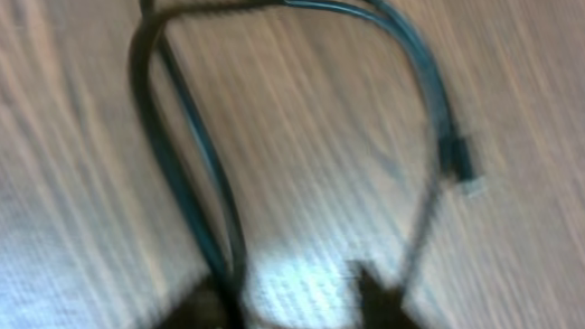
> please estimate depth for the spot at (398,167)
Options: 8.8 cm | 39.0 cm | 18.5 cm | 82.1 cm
18.5 cm
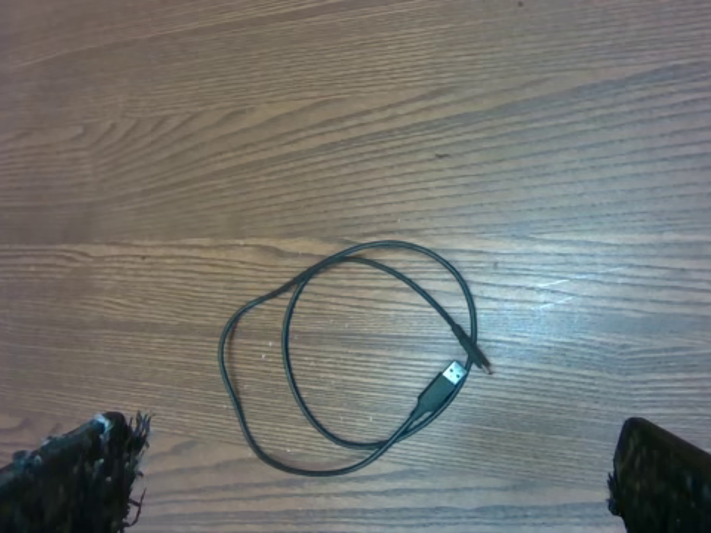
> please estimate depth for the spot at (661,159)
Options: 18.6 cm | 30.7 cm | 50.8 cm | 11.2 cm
30.7 cm
